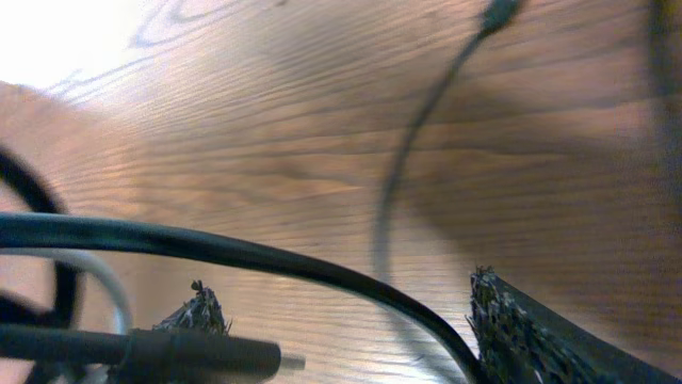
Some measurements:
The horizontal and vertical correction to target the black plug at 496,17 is 3.3 in right and 3.1 in up.
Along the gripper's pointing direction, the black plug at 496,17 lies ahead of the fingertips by 5.4 in.
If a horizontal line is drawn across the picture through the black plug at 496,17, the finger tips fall below it.
